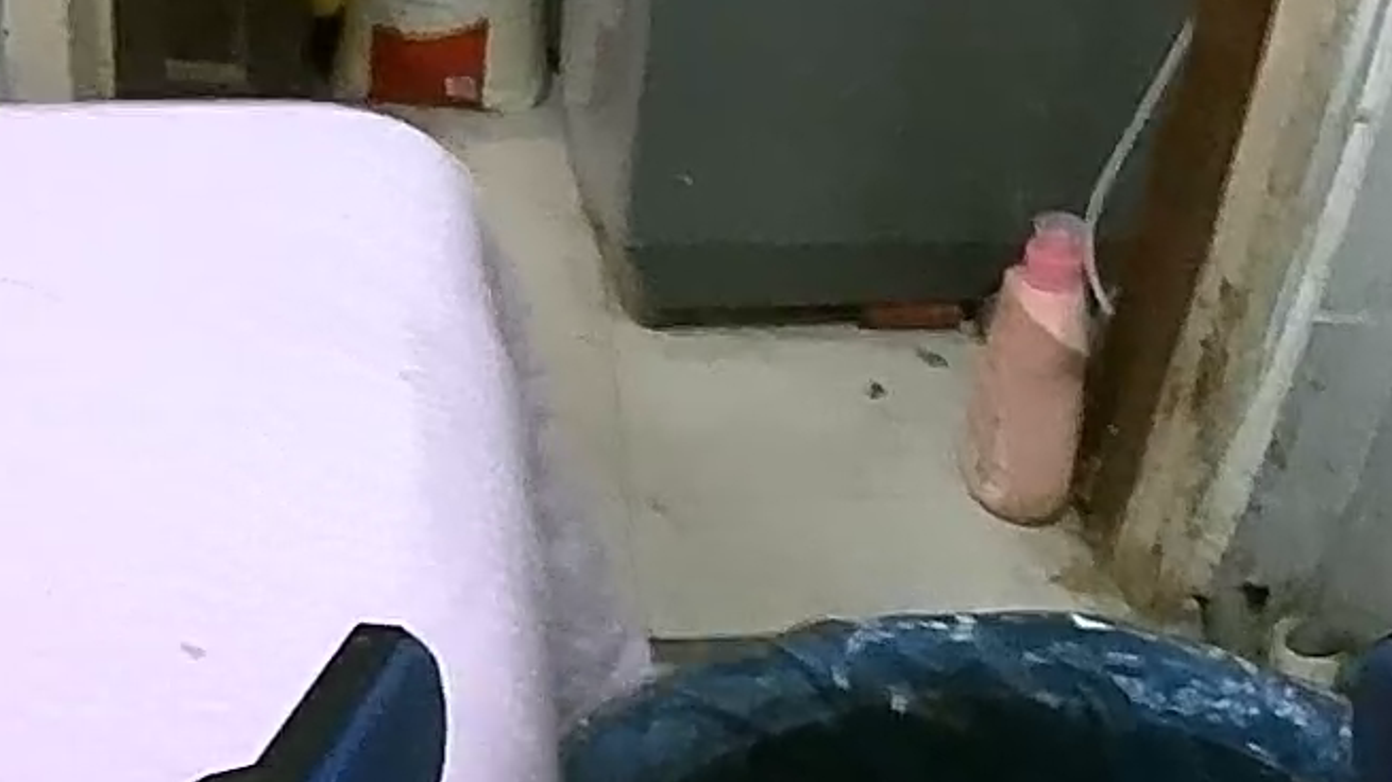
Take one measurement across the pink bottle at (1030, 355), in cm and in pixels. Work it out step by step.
Actual size ≈ 23.8 cm
Opposite edges: (1012, 520), (1046, 216)
Apparent size = √((1046 - 1012)² + (520 - 216)²) = 306 px
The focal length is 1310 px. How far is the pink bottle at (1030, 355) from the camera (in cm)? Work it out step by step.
Depth = focal length × actual size / apparent size = 1310 × 23.8 / 306 = 101.9 cm
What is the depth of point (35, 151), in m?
0.275
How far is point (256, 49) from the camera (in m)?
1.311
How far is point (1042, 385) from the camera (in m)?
0.956
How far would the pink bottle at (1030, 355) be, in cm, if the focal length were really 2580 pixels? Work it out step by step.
Depth = focal length × actual size / apparent size = 2580 × 23.8 / 306 = 200.7 cm
